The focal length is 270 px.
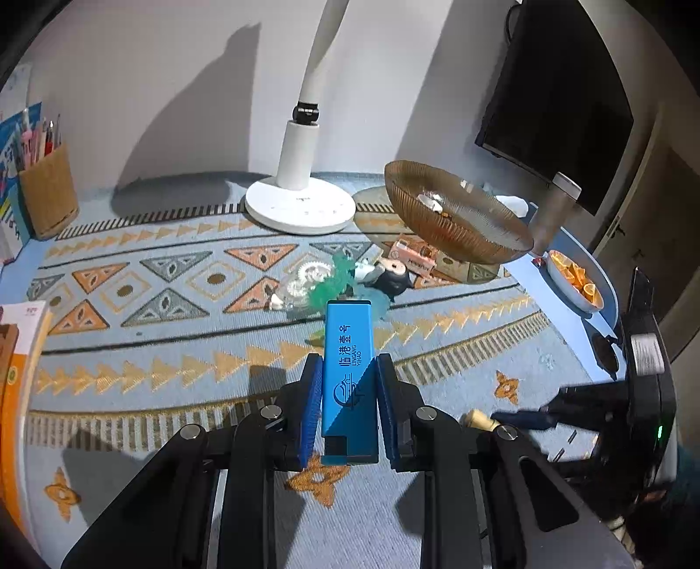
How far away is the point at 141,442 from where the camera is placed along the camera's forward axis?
117 millimetres

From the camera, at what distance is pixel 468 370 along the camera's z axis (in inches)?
9.11

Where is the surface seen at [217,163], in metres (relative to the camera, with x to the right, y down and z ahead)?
(-0.208, -0.206, 0.360)

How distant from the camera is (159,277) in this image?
0.718 feet

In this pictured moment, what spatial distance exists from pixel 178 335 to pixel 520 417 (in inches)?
11.27

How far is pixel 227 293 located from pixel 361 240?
0.18m

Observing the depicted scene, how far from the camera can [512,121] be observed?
1.162ft

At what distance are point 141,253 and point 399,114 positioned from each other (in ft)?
1.50

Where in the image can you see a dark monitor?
(556,109)

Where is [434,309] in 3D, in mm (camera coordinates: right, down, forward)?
(96, 19, 283)

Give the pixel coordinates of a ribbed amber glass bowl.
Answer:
(455, 212)

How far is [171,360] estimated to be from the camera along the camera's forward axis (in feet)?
0.55

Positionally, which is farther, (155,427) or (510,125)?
(510,125)

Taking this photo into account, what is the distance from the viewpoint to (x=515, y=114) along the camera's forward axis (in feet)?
1.13

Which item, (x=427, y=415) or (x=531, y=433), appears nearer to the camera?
(x=427, y=415)

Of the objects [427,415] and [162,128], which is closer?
[427,415]

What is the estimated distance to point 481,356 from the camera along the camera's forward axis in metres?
0.25

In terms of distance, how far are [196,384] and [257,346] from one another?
58 millimetres

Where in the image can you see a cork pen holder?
[47,192]

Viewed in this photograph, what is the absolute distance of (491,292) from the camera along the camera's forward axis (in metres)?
0.34
